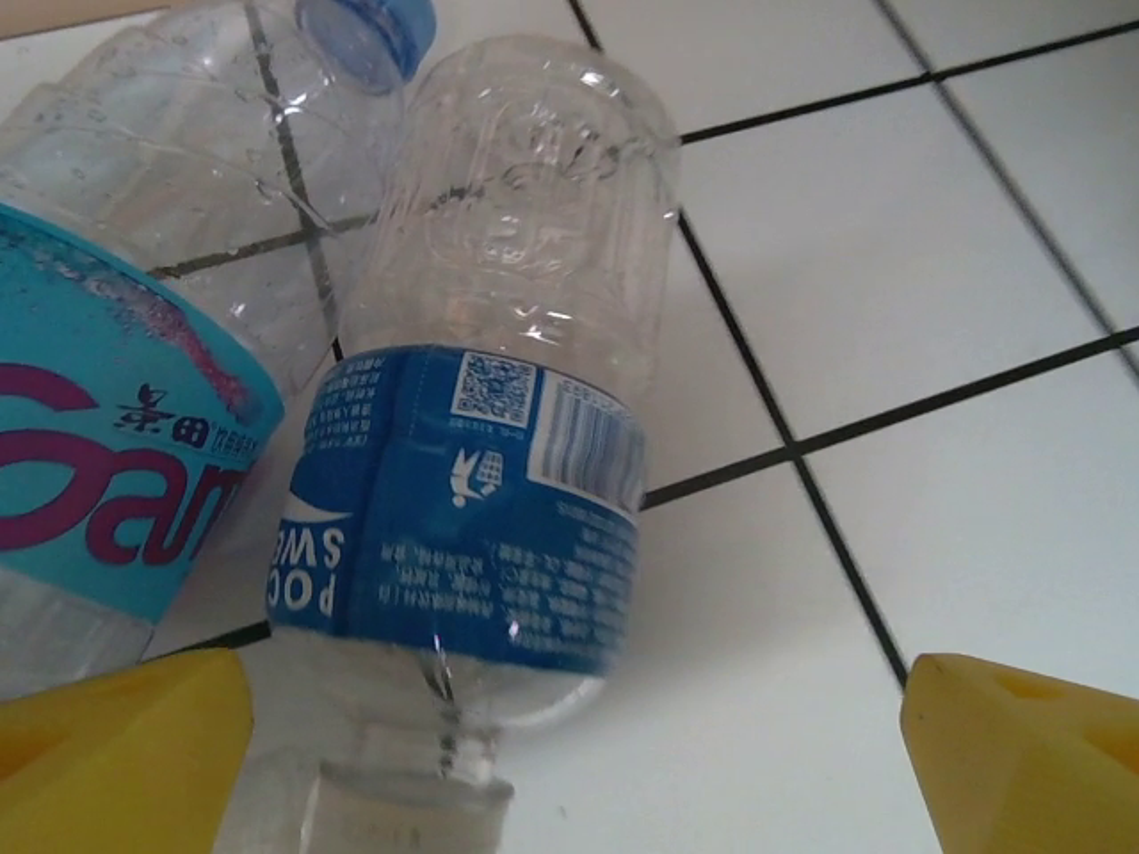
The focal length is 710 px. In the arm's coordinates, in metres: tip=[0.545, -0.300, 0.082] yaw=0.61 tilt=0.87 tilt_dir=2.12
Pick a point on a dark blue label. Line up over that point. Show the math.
Dark blue label: pixel (490, 499)
Spot straight below the gripper: (569, 693)
Offset right in the picture ≈ -0.012 m
Offset up in the picture ≈ 0.027 m
Picture right, in the arm's axes = (cos(yaw), sin(yaw)) = (cos(0.61), sin(0.61)) = (0.820, 0.573)
Picture up, in the arm's axes = (-sin(yaw), cos(yaw)) = (-0.573, 0.820)
Move = offset right × picture right + offset up × picture up = -0.012 × (0.820, 0.573) + 0.027 × (-0.573, 0.820) = (-0.025, 0.015) m
Target = tip + move = (0.545, -0.300) + (-0.025, 0.015) = (0.520, -0.285) m
Distance to move = √((-0.025)² + 0.015²) = 0.029 m
Already lined up (within 0.02 m)? 0.029 ≥ 0.02, so no
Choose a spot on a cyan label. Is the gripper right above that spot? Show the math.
Cyan label: pixel (107, 463)
Spot straight below the gripper: (569, 693)
Offset right in the picture ≈ -0.070 m
Offset up in the picture ≈ 0.032 m
Picture right, in the arm's axes = (cos(yaw), sin(yaw)) = (cos(0.61), sin(0.61)) = (0.820, 0.573)
Picture up, in the arm's axes = (-sin(yaw), cos(yaw)) = (-0.573, 0.820)
Move = offset right × picture right + offset up × picture up = -0.070 × (0.820, 0.573) + 0.032 × (-0.573, 0.820) = (-0.076, -0.014) m
Target = tip + move = (0.545, -0.300) + (-0.076, -0.014) = (0.469, -0.314) m
Distance to move = √((-0.076)² + (-0.014)²) = 0.077 m
Lined up (within 0.02 m)? 0.077 ≥ 0.02, so no
